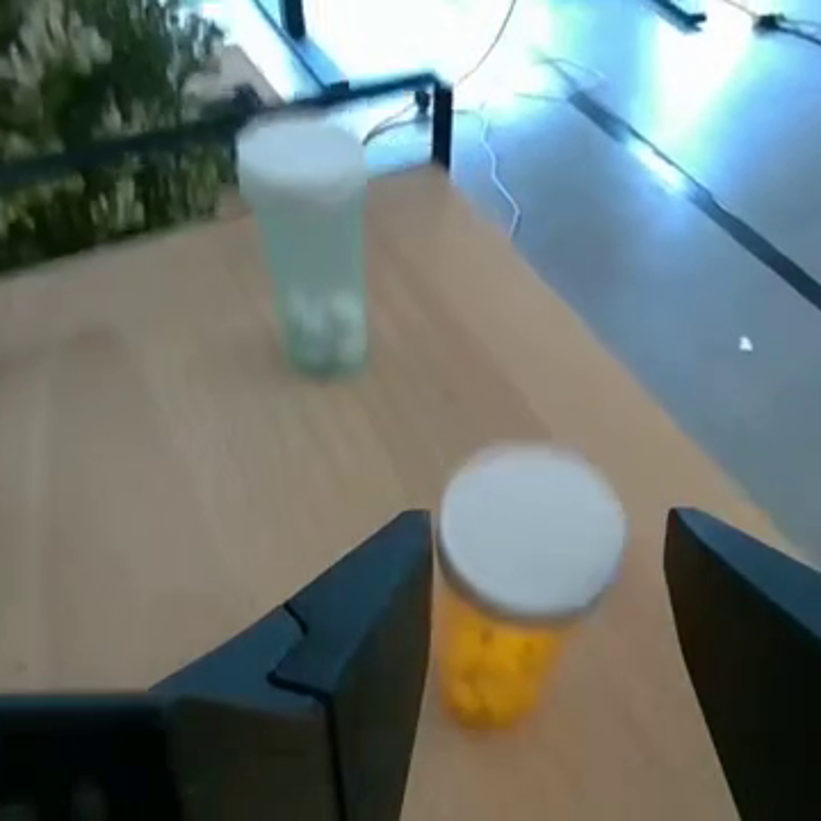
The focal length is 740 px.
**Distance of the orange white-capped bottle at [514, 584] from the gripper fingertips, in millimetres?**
15 millimetres

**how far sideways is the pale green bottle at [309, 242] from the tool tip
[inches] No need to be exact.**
left by 2 inches

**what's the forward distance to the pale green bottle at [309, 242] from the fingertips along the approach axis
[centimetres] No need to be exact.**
7 centimetres

